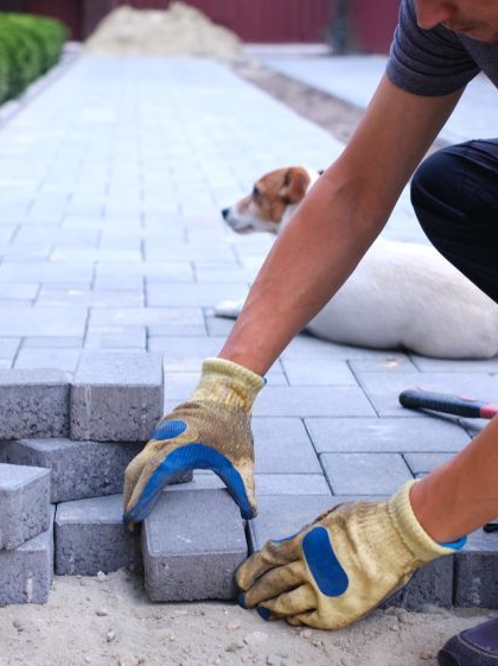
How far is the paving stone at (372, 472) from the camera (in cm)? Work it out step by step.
Edges: (325, 474), (411, 474)
Actual size ~ 21.3 cm
Apparent size = 411 - 325 = 86 px
Focal length ~ 1200 px
Depth = focal length * actual size / apparent size = 1200 * 21.3 / 86 = 297.2 cm
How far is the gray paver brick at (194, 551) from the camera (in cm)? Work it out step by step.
Edges: (192, 488), (192, 601)
Actual size ~ 23.1 cm
Apparent size = 601 - 488 = 113 px
Depth = focal length * actual size / apparent size = 1200 * 23.1 / 113 = 245.3 cm
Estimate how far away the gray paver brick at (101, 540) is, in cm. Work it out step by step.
Edges: (53, 539), (138, 539)
Actual size ~ 18.1 cm
Apparent size = 138 - 53 = 85 px
Depth = focal length * actual size / apparent size = 1200 * 18.1 / 85 = 255.5 cm
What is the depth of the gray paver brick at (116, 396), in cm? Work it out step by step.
Edges: (69, 396), (164, 396)
Actual size ~ 20.4 cm
Apparent size = 164 - 69 = 95 px
Depth = focal length * actual size / apparent size = 1200 * 20.4 / 95 = 257.7 cm
